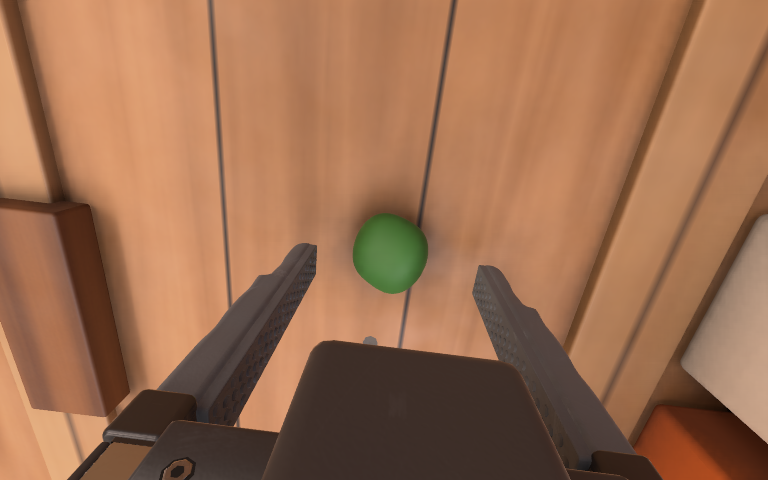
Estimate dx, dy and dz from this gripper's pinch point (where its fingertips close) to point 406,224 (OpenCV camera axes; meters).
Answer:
(0.005, -0.022, -0.009)

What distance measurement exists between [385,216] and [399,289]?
3.7 centimetres

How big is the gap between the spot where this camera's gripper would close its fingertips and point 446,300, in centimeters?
4.8

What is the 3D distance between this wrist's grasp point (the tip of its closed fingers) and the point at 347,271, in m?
0.038

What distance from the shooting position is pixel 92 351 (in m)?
0.198

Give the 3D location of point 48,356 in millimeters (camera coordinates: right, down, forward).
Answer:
(-202, 70, 198)

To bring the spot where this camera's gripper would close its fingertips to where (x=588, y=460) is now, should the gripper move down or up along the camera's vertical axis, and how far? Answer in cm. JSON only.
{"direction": "down", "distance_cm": 3.3}

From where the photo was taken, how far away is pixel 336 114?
163 mm

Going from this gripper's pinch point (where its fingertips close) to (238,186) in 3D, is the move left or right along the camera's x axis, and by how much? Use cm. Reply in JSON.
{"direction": "left", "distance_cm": 8.5}

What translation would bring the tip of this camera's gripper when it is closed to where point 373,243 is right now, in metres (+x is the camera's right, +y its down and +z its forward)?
(-0.011, -0.013, -0.012)

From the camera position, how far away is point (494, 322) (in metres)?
0.132

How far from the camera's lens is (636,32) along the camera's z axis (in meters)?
0.145

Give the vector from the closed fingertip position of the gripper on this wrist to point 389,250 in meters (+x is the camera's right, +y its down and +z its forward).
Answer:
(-0.003, -0.010, -0.014)

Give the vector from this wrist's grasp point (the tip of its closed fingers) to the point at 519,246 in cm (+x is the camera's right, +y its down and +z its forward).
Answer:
(6.9, -1.1, 1.5)

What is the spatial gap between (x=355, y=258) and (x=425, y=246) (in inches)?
1.38

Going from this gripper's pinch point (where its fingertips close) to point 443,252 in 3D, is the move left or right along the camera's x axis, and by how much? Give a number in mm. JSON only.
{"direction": "right", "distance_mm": 28}

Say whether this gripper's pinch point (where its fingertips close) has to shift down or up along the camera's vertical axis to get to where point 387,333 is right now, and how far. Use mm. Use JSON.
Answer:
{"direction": "down", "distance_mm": 44}

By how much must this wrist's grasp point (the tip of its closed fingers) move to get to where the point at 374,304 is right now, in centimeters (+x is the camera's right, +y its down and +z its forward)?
(-1.2, 2.4, 3.3)

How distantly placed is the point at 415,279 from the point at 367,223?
0.037m

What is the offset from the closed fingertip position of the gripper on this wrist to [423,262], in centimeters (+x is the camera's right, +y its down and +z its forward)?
(1.3, -0.4, -0.9)
